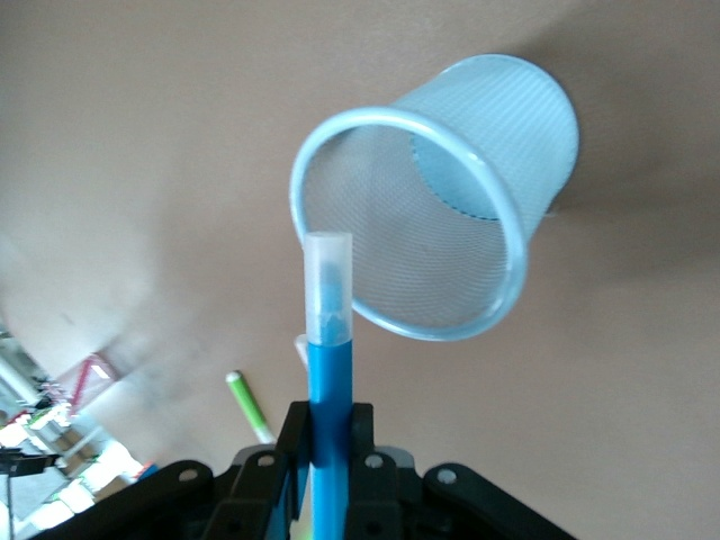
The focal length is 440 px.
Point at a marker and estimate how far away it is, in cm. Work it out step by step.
Location: (331, 371)
Edge pixels: (308, 386), (352, 386)
Size in pixels = 352 - 308 = 44 px
Real size ≈ 1.5 cm
Depth = focal length · real size / size in pixels = 440 · 1.5 / 44 = 15.0 cm
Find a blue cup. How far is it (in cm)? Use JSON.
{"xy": [512, 129], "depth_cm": 14.5}
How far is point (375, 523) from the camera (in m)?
0.09
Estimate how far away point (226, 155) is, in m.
0.33
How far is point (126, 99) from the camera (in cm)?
35.6
